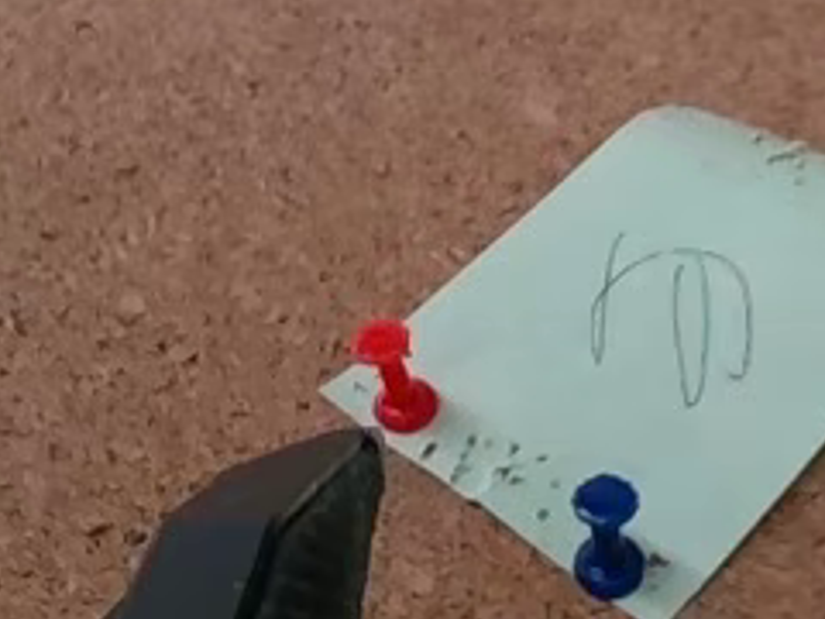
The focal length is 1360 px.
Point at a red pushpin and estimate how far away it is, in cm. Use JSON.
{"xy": [393, 376], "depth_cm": 15.1}
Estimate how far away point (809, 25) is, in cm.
21.4
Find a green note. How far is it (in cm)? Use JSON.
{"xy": [678, 349], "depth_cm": 16.1}
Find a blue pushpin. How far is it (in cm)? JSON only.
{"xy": [610, 541], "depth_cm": 13.9}
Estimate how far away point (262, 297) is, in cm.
16.9
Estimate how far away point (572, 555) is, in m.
0.142
